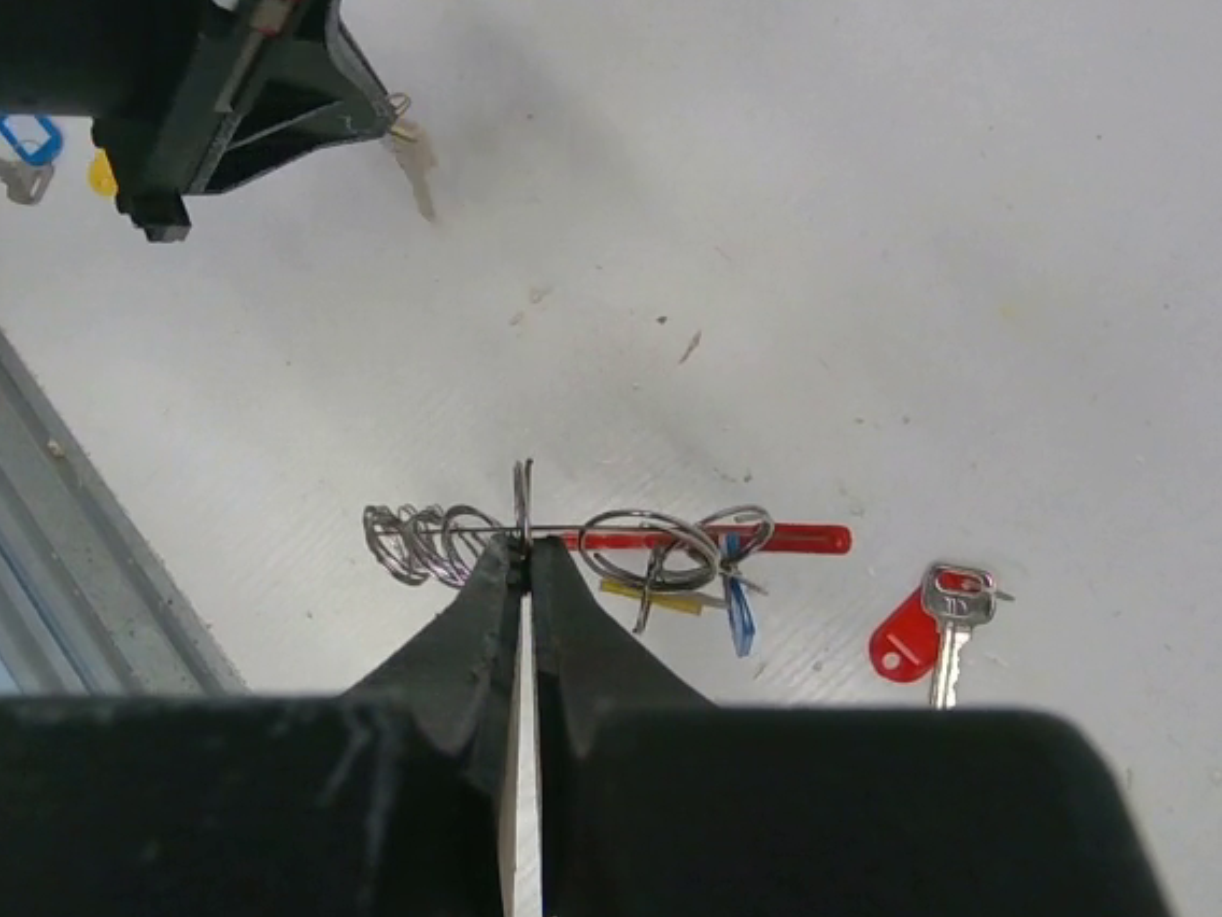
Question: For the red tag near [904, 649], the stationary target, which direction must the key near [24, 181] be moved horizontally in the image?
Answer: right

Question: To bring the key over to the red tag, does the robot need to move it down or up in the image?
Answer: down

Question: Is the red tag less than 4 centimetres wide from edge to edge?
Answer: yep

